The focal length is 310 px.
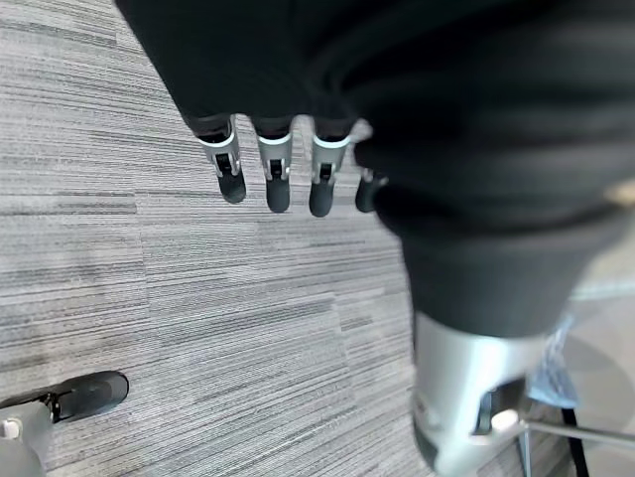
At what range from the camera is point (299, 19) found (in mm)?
61

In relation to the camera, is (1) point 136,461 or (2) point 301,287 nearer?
(1) point 136,461

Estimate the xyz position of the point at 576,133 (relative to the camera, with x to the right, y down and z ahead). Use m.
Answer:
(0.039, -0.019, 0.048)

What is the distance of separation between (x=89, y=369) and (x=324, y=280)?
1.548ft

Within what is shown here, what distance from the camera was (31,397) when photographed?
43.3 centimetres

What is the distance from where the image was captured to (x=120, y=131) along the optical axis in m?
0.57

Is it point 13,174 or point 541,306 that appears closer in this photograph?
point 541,306

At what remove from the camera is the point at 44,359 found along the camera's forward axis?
0.45 metres

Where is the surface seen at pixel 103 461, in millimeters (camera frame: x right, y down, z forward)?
(-329, 305, 462)

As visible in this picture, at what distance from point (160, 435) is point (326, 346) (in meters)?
0.36

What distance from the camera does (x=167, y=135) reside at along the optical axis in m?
0.61

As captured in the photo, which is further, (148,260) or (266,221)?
(266,221)

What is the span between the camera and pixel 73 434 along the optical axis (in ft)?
1.47

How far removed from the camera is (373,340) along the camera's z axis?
2.669ft

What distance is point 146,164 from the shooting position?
58.1 centimetres

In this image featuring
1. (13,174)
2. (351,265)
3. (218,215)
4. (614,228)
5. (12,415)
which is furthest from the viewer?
(351,265)

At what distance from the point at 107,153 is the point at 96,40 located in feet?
0.74

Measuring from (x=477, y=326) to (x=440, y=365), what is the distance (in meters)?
0.02

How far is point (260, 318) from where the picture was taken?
0.65 metres

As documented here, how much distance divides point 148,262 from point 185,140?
0.852 feet

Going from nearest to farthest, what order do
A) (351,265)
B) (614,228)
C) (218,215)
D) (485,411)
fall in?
(614,228) < (485,411) < (218,215) < (351,265)

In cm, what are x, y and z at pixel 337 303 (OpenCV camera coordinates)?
(3.4, 11.6, 76.8)

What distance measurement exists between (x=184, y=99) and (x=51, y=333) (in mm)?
537
